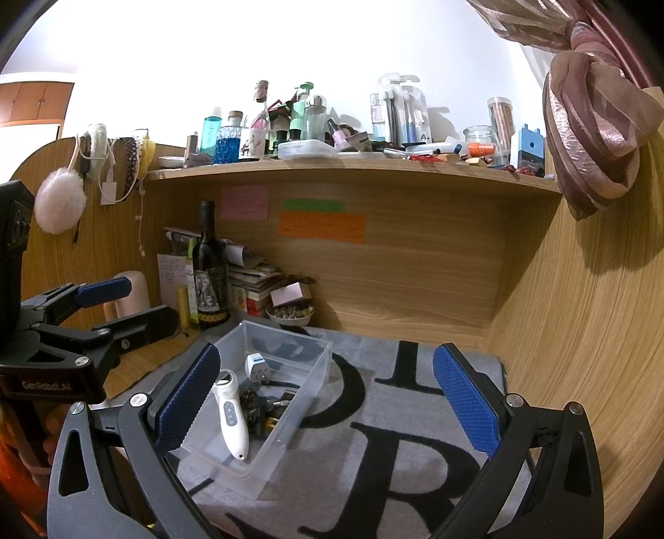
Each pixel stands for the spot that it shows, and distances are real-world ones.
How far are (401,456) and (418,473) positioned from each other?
0.035 meters

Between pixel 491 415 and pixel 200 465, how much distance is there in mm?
300

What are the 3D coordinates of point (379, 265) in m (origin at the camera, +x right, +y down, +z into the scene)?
(0.121, -0.020, 0.556)

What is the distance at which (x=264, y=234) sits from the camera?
0.624 meters

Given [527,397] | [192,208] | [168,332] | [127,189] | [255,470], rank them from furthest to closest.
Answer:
[192,208]
[127,189]
[527,397]
[255,470]
[168,332]

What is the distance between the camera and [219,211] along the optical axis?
650mm

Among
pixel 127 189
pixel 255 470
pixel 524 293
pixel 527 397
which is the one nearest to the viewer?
pixel 255 470

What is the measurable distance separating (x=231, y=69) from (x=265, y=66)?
5.16 inches

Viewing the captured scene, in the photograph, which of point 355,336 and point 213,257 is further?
point 355,336

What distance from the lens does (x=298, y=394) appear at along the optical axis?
27.8cm

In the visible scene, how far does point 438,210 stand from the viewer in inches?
19.20

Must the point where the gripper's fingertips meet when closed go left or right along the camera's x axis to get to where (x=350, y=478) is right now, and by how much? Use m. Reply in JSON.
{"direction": "right", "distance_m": 0.029}

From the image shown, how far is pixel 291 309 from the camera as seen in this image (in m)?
0.553

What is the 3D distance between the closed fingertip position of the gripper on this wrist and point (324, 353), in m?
0.248

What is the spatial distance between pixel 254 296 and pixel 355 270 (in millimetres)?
232

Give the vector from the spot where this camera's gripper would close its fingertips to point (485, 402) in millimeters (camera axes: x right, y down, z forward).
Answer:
(53, 6, -64)

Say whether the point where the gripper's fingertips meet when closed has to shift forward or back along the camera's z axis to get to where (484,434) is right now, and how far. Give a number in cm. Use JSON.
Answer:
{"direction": "back", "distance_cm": 6.9}

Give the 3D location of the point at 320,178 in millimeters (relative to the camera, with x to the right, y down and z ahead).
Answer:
(-8, -182, 465)

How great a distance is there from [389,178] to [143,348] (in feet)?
1.933

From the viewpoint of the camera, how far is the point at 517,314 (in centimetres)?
36.2

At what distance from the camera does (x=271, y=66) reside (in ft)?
1.729

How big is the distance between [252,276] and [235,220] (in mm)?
197

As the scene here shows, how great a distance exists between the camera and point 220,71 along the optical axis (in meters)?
0.573

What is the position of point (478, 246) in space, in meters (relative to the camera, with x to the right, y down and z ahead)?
(0.328, -0.060, 0.476)

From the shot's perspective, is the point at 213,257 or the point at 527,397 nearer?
the point at 527,397

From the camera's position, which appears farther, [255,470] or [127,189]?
[127,189]

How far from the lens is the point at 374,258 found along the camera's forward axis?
21.88 inches
